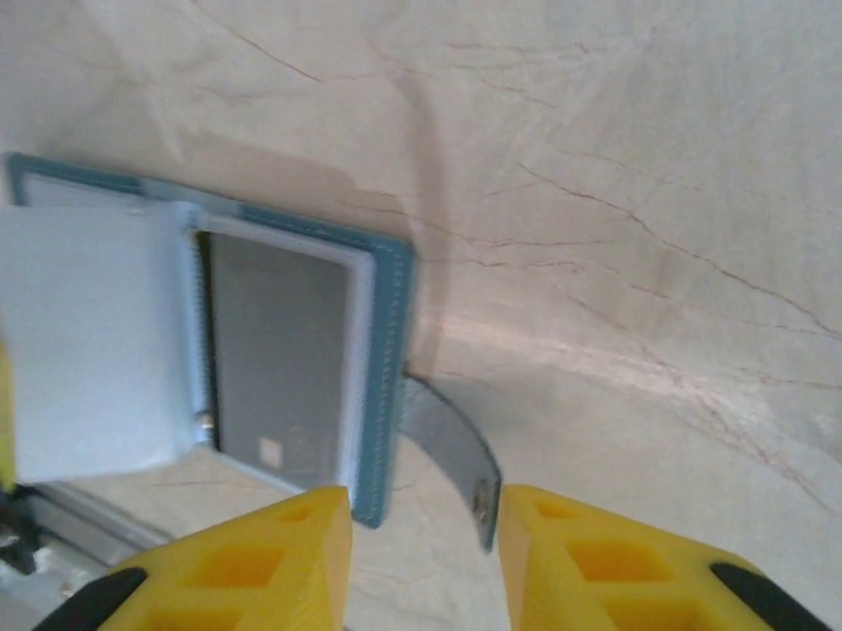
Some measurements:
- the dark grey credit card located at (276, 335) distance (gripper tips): 87 mm.
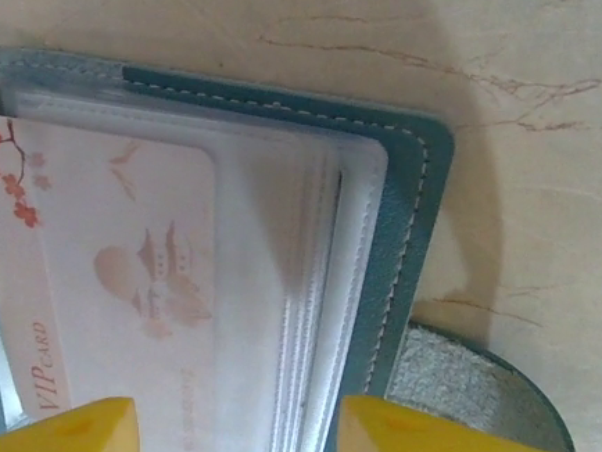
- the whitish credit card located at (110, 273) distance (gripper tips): 38 mm.
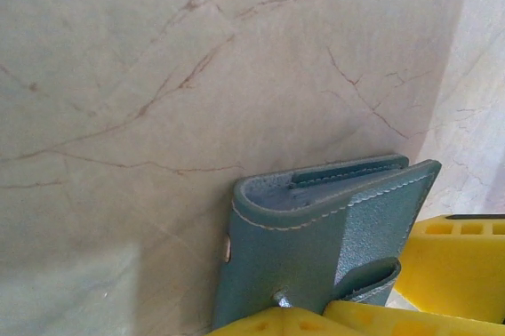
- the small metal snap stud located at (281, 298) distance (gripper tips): 11 mm.
